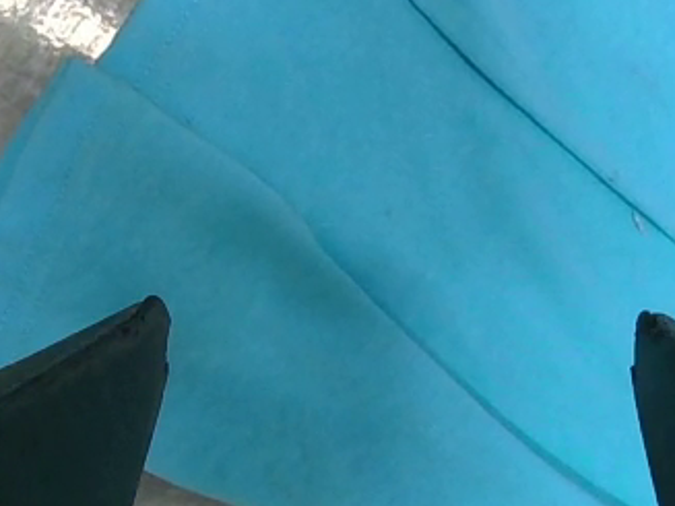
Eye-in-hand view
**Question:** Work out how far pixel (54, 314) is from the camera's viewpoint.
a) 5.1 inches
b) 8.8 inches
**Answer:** b

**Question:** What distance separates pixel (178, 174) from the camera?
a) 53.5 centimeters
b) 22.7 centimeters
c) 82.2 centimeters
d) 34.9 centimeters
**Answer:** b

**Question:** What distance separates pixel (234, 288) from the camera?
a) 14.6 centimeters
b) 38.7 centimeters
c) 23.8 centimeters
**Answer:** c

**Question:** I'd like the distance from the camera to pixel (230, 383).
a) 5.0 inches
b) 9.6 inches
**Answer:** b

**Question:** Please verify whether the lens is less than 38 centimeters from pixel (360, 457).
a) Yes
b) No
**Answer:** a

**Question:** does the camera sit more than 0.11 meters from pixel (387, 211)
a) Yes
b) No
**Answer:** a

